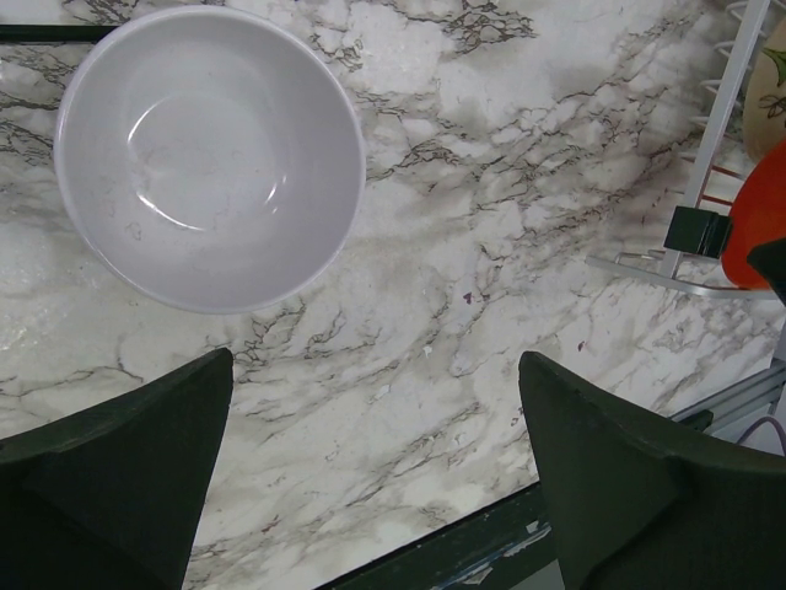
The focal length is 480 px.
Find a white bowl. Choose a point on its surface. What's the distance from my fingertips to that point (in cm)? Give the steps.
Where the fingertips would meet: at (375, 362), depth ≈ 14.9 cm
White bowl: at (211, 166), depth ≈ 21.7 cm
Ahead = object depth − fingertip depth = 21.7 − 14.9 = 6.8 cm
Right of the fingertips ≈ -7.7 cm
Down from the fingertips ≈ -8.0 cm
Distance = √(ahead² + right² + down²) = √(6.8² + (-7.7)² + (-8.0)²) = 13.0 cm
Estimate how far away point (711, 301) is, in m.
0.535
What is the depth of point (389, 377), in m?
0.322
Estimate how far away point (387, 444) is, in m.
0.342
